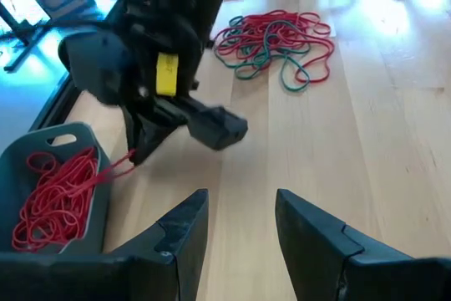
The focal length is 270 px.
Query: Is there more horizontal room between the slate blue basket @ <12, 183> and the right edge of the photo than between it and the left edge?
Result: yes
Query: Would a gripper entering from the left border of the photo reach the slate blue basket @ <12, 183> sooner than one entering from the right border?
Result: yes
